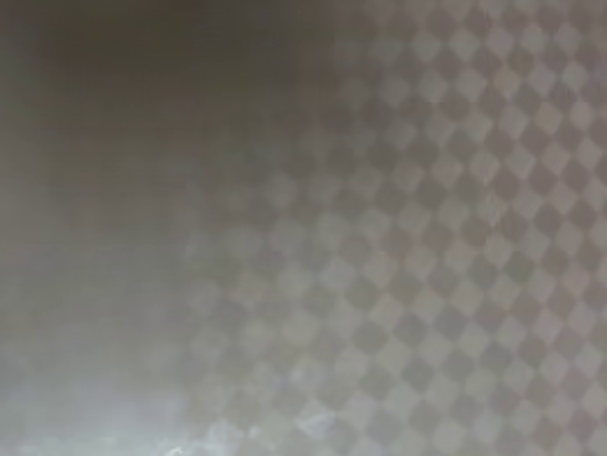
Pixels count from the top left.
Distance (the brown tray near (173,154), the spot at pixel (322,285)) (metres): 0.075
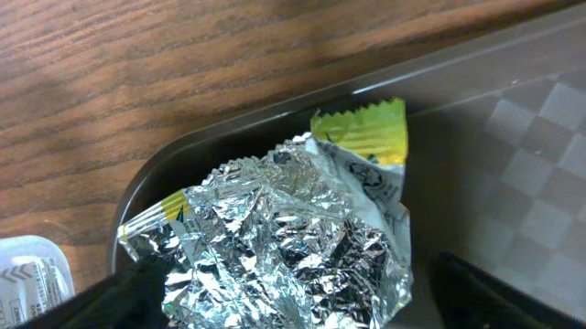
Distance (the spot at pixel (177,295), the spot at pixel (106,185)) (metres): 0.069
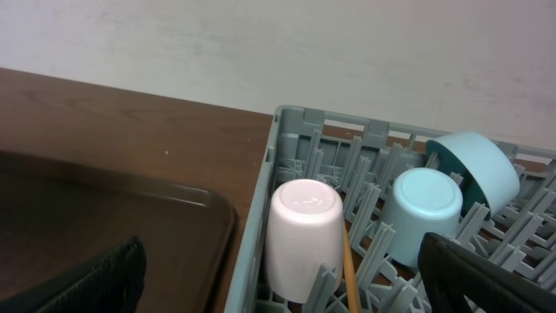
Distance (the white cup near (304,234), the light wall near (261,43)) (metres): 0.445
